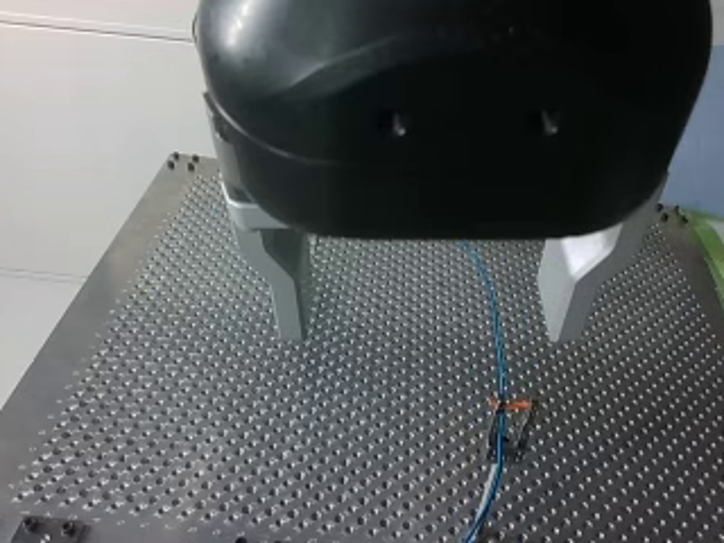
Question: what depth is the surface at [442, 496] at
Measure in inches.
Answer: 24.3 in

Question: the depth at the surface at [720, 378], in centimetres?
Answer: 77.3 cm

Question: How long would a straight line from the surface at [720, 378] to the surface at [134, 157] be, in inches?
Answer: 53.7 in

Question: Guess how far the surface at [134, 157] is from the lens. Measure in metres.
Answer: 1.668 m

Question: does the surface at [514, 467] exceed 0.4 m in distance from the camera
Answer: yes

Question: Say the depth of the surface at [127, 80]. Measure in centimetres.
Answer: 155.3 cm

